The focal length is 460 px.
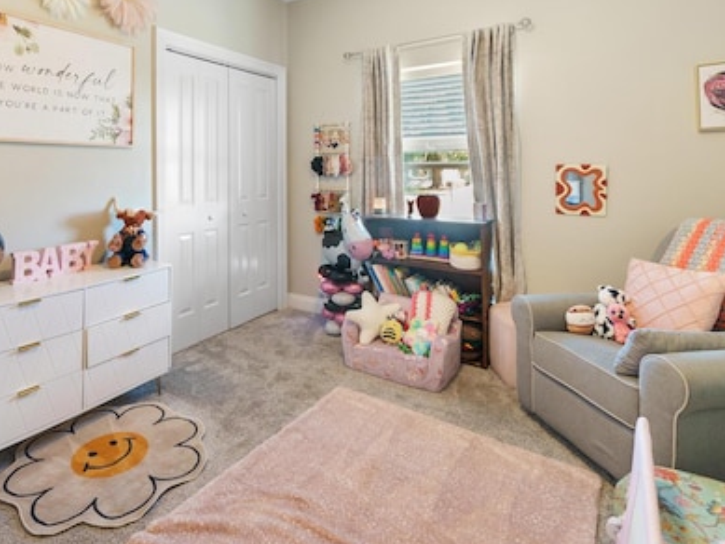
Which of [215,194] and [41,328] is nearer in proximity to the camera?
[41,328]

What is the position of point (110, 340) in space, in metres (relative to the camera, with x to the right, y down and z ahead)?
(-1.22, 0.32, 2.06)

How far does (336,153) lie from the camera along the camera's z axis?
11.8ft

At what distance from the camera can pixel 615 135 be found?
287 centimetres

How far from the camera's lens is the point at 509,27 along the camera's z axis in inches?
117

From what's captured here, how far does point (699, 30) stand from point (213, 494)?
326cm

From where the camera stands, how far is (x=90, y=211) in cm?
228

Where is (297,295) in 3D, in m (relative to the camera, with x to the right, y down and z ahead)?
(-0.61, 0.19, 4.00)

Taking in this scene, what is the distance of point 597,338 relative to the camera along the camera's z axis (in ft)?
7.57

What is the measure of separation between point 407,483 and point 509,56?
100 inches

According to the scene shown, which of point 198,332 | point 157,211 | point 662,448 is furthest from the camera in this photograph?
point 198,332

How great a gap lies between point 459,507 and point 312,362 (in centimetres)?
140

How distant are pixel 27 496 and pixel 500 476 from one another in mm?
1795

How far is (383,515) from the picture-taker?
5.43 feet

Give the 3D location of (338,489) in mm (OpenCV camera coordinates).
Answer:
(-110, 795, 1755)

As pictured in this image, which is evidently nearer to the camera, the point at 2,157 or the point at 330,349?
the point at 2,157

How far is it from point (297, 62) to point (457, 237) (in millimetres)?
1971

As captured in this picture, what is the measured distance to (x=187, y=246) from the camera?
3010mm

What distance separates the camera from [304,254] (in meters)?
3.90

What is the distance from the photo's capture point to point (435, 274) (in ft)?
11.1

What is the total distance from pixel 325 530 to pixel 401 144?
2.61 meters

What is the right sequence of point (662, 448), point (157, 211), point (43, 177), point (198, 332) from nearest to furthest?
point (662, 448)
point (43, 177)
point (157, 211)
point (198, 332)

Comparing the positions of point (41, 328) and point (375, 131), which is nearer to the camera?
point (41, 328)
